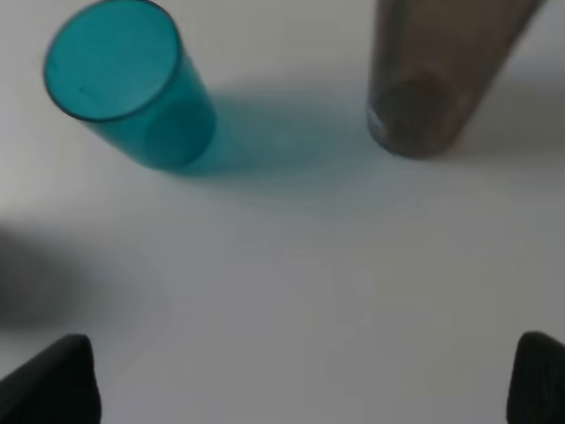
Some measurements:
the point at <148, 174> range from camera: 35cm.
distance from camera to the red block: No red block in view.
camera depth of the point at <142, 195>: 35cm.
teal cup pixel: <124, 85>
